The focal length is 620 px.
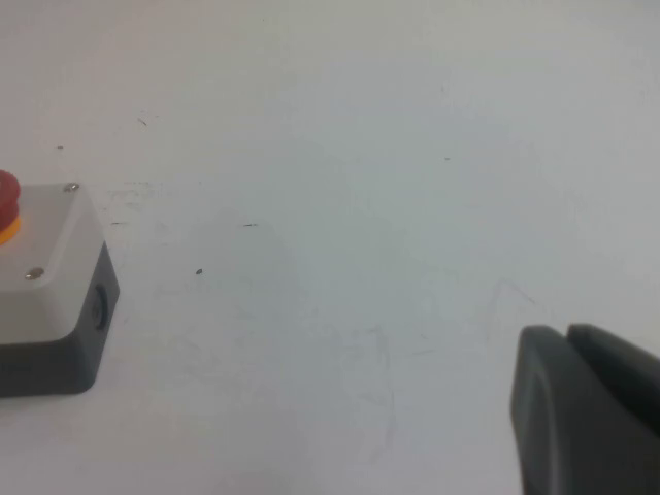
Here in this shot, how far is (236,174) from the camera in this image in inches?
16.20

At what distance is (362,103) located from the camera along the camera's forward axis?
48.7cm

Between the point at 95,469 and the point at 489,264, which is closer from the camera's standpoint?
the point at 95,469

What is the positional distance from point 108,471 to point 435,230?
21.2cm

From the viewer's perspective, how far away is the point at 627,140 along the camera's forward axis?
16.94 inches

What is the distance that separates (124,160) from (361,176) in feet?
0.537

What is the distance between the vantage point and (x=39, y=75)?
541mm

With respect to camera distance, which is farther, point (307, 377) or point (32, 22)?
point (32, 22)

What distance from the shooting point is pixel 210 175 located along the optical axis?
1.349 ft

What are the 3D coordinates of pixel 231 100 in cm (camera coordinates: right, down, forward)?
(-7.2, -12.3, 49.6)

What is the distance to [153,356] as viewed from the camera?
11.50 inches

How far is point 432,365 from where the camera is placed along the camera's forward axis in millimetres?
283

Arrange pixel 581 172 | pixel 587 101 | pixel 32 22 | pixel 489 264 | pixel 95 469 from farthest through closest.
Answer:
1. pixel 32 22
2. pixel 587 101
3. pixel 581 172
4. pixel 489 264
5. pixel 95 469

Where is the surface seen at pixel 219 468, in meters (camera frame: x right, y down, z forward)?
(-0.040, 0.084, 0.246)

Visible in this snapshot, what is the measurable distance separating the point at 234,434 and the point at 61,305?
0.086m

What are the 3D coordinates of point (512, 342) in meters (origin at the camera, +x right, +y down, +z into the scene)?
(0.089, 0.041, 0.292)

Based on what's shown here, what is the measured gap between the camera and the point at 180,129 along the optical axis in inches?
18.17

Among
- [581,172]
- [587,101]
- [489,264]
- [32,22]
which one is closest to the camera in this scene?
[489,264]

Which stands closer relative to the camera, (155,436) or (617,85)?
(155,436)

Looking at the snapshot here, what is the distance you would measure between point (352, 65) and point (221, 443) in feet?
1.259

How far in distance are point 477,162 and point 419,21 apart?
267mm

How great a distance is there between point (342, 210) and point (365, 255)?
44 mm

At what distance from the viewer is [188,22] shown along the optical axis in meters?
0.636
